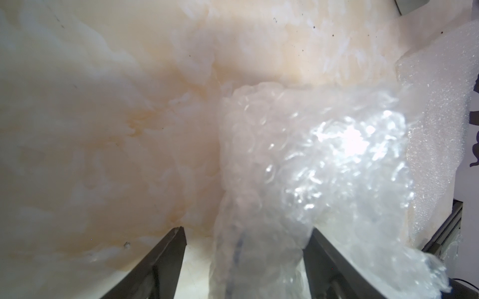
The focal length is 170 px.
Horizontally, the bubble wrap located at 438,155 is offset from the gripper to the right.
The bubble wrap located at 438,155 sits 0.324 meters from the camera.
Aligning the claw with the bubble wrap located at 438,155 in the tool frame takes 0.385 meters right and 0.075 meters down.
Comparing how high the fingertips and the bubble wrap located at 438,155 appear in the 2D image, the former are lower.
